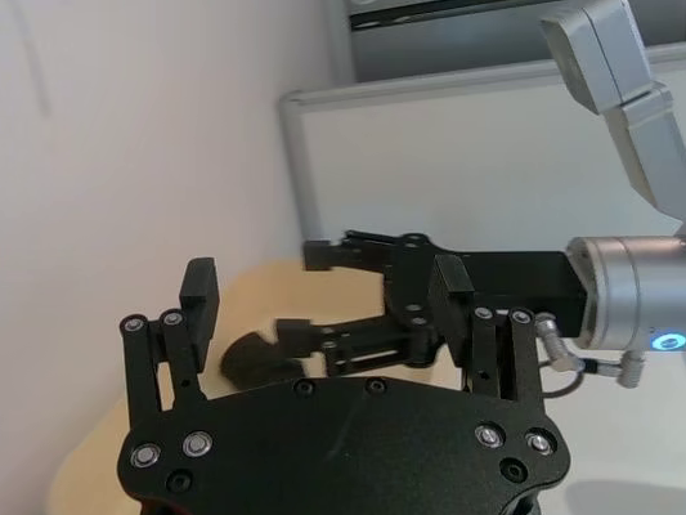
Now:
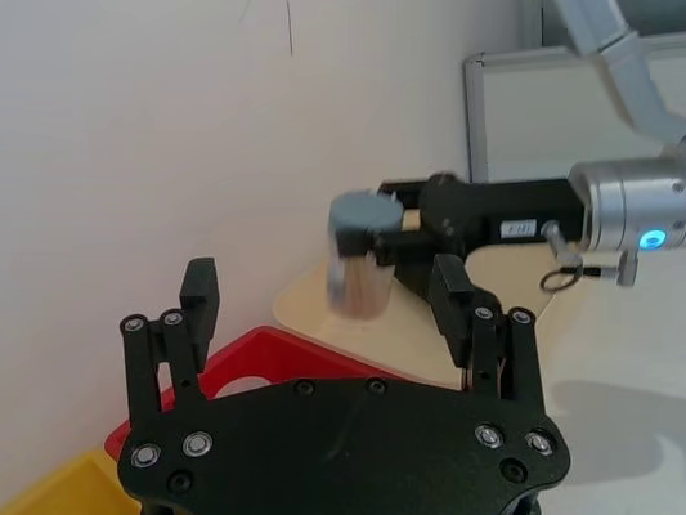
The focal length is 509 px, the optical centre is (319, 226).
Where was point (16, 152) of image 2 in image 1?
out of view
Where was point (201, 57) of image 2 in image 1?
out of view
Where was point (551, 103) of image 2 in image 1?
[378, 144]
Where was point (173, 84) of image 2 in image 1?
out of view
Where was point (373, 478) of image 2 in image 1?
on the gripper
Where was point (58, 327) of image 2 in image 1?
out of view
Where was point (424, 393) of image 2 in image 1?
on the gripper
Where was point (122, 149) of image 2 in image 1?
out of view
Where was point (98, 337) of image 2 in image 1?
out of view
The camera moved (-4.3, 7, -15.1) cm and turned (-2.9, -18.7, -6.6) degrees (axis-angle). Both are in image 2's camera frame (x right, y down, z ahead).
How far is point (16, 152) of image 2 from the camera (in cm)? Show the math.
In image 1: out of view, so can't triangulate
Depth: about 37.9 cm
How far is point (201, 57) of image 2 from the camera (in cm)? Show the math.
In image 1: out of view, so can't triangulate
Depth: about 49.6 cm
